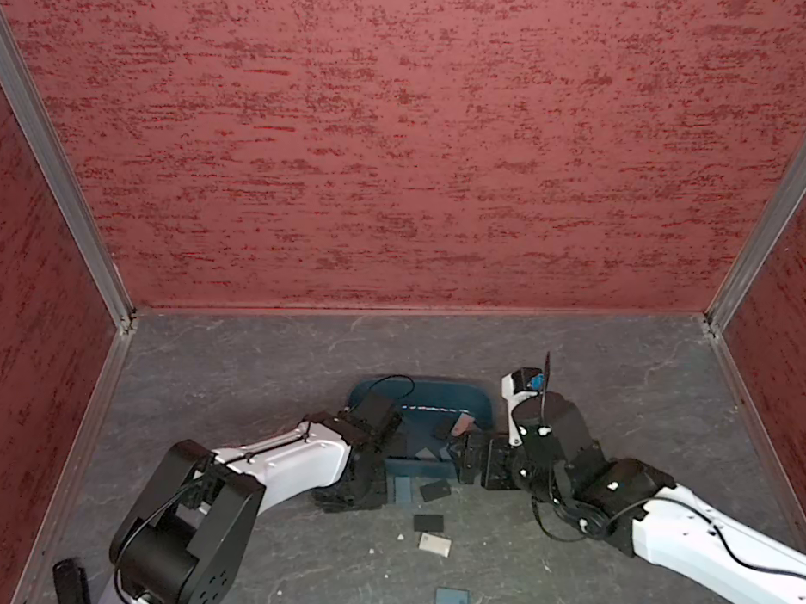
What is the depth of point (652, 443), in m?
1.055
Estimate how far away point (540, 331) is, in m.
1.208
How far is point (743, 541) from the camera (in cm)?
51.0
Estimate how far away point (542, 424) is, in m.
0.622
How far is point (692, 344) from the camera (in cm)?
119.5
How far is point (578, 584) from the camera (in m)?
0.899
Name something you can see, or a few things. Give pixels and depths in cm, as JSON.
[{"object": "cream white eraser", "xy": [433, 542], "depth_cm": 92.7}]
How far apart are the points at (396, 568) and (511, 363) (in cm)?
44.8
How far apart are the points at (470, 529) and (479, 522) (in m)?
0.020
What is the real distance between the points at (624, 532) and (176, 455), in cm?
40.8
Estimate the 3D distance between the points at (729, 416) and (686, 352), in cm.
15.2
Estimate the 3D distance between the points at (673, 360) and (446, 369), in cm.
42.9
